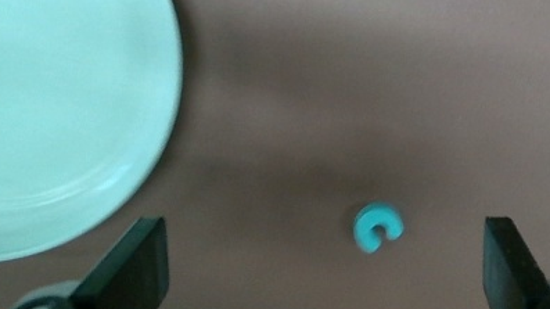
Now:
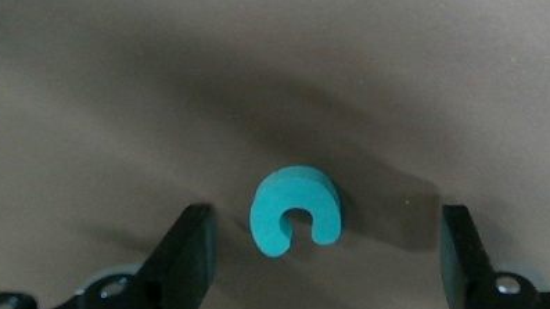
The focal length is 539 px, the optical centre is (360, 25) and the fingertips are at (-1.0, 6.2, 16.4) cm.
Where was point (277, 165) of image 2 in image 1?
[363, 205]
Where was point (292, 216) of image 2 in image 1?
[376, 229]
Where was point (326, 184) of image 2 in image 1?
[391, 208]
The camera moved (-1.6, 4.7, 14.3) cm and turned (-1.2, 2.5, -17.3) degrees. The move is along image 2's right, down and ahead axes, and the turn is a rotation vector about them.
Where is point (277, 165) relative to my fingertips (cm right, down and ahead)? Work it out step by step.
Match in image 1: (363, 205)
Lens distortion: small, but the parallax is too slight for a reliable depth
Estimated depth: about 15.2 cm
Right of the camera = (x - centre x) * depth / focal length = (277 - 360) * 15.2 / 539 = -2.3 cm
Down from the camera = (y - centre y) * depth / focal length = (165 - 25) * 15.2 / 539 = 3.9 cm
Offset = (right, down, depth) - fingertips = (-2.3, 3.9, 15.2) - (-1.0, 6.2, 16.4) = (-1.3, -2.3, -1.2) cm
Would the fingertips close on that exact spot? no
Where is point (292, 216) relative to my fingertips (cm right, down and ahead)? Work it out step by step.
Match in image 1: (376, 229)
Lens distortion: small
With the camera's turn undone = (376, 229) rotated by (1.2, -2.5, 17.3) degrees = (293, 209)
Disparity in y = 209 - 216 = -7 px, too small to triangulate
Estimated depth: about 15.5 cm
Right of the camera = (x - centre x) * depth / focal length = (292 - 360) * 15.5 / 539 = -2.0 cm
Down from the camera = (y - centre y) * depth / focal length = (216 - 25) * 15.5 / 539 = 5.5 cm
Offset = (right, down, depth) - fingertips = (-2.0, 5.5, 15.5) - (-1.0, 6.2, 16.4) = (-1.0, -0.7, -0.9) cm
Would the fingertips close on that exact spot? yes
